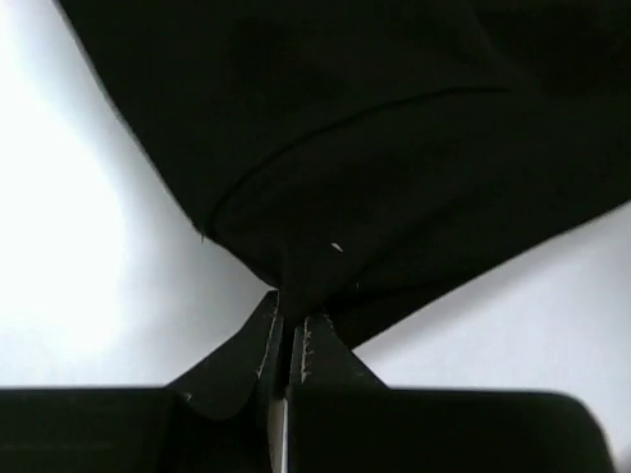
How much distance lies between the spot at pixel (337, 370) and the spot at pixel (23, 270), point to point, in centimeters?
~26.5 cm
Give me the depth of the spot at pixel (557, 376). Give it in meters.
0.381 m.
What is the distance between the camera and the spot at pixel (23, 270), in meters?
Somewhere near 0.288 m.
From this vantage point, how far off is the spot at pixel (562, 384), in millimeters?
Maybe 381 mm.
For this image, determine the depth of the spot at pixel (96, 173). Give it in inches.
I'd say 12.1 in.
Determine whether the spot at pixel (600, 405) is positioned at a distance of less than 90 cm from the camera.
yes
